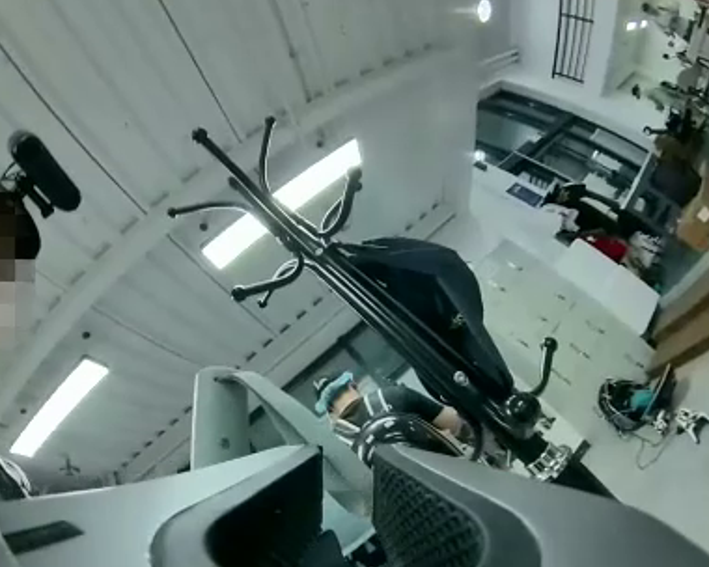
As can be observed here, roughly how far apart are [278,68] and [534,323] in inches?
110.76

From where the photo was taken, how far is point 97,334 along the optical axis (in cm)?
167.9

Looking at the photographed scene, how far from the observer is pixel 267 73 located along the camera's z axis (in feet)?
5.157

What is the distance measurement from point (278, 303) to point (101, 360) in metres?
1.761

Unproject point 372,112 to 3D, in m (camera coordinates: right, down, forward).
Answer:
(0.155, -1.430, 2.215)

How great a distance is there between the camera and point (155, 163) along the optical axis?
1.448m

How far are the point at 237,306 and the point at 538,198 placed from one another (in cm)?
388.7

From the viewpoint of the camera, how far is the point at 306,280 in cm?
299.8

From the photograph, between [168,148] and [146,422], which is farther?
[146,422]

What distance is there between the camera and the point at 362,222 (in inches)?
116.53

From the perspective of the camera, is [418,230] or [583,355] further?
[418,230]

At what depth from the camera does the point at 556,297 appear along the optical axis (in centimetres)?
237.7

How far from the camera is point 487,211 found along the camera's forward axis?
349.4cm

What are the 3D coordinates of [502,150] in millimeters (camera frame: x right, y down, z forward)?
(2451, -2249, 4272)

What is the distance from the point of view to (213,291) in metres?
2.294

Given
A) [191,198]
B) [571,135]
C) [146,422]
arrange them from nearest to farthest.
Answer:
[191,198] → [146,422] → [571,135]

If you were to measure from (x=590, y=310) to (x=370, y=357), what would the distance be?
7.686 feet

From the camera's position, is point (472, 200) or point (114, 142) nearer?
point (114, 142)

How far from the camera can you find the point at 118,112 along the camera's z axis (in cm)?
114.5

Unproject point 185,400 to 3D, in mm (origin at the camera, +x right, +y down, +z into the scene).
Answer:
(-1925, 1298, 2739)

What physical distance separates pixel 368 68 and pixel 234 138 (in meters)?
1.189

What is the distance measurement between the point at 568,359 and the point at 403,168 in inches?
94.40

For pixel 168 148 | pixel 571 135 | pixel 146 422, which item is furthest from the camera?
pixel 571 135
